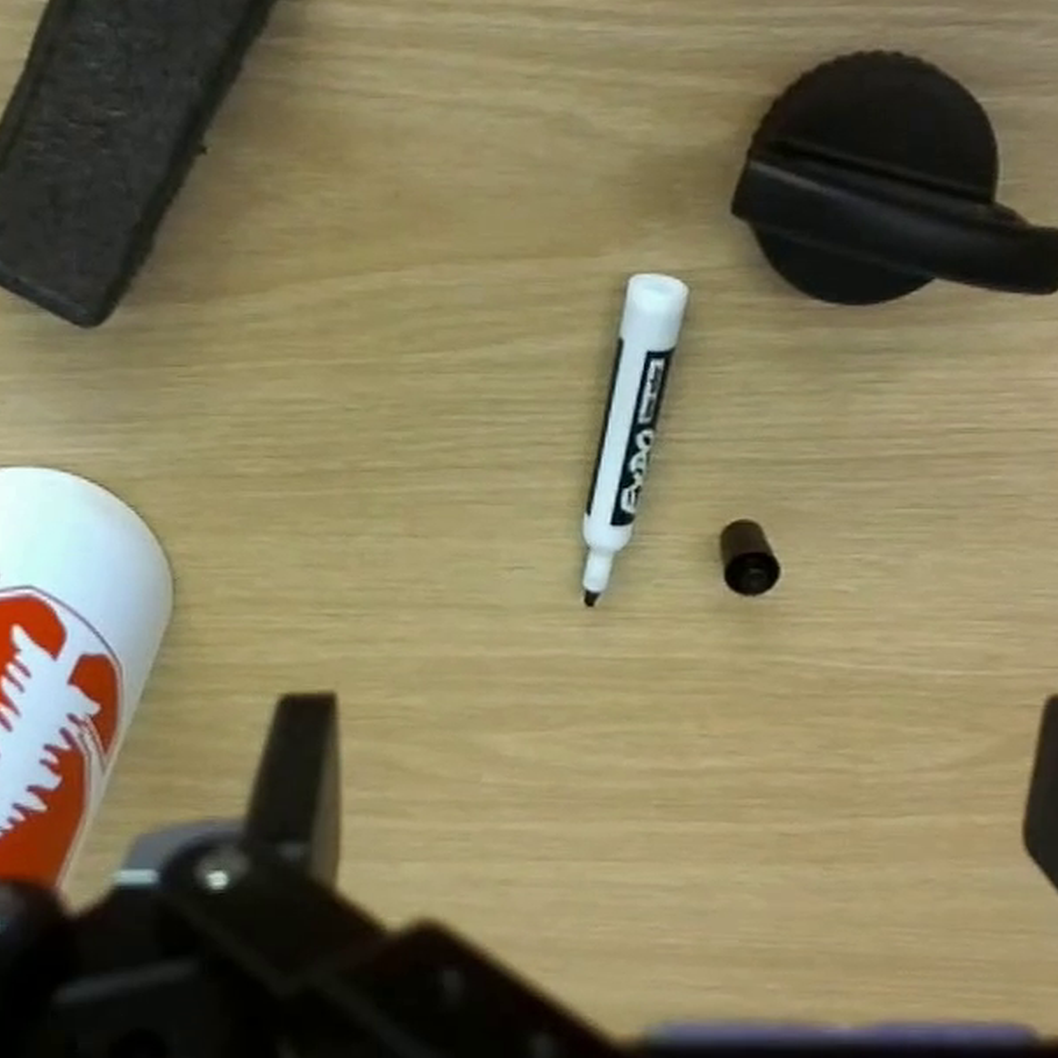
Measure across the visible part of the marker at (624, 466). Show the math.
Real size: about 11.1 cm
Edges: (600, 596), (660, 275)
Apparent size = sqrt((660 - 600)^2 + (596 - 275)^2) = 327 px
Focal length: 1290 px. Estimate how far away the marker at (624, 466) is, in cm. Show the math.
Distance = focal length * real size / apparent size = 1290 * 11.1 / 327 = 43.8 cm
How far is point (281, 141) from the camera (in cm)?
37.7
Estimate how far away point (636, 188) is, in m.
0.381
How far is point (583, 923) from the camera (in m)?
0.544
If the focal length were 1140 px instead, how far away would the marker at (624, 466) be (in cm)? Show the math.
Distance = focal length * real size / apparent size = 1140 * 11.1 / 327 = 38.7 cm
